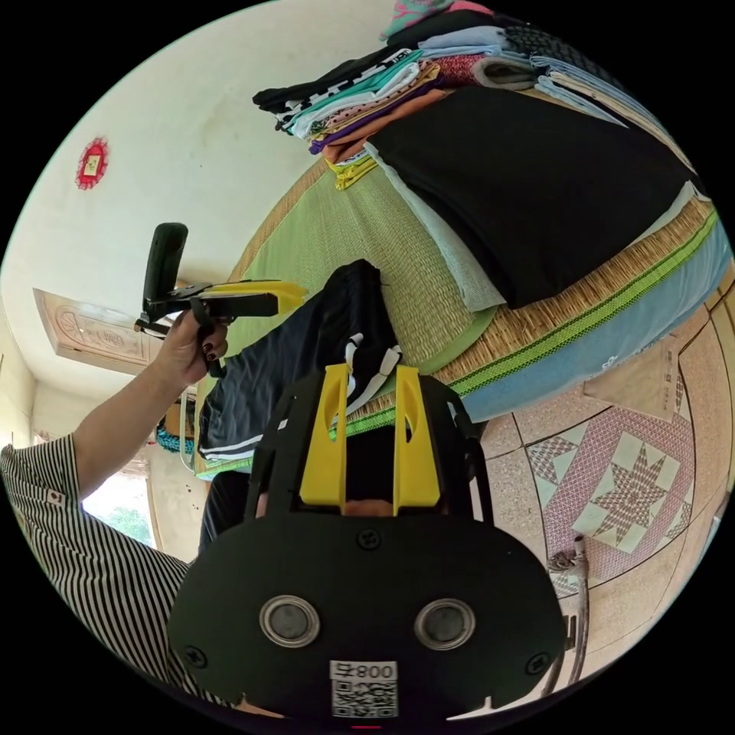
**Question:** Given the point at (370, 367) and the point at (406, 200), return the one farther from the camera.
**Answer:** the point at (406, 200)

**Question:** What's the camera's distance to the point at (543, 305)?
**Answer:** roughly 0.128 m

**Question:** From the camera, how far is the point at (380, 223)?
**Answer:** roughly 0.261 m

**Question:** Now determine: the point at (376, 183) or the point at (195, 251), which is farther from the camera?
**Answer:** the point at (195, 251)

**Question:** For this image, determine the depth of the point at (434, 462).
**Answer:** roughly 0.069 m

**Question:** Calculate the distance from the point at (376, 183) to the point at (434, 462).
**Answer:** roughly 0.429 m

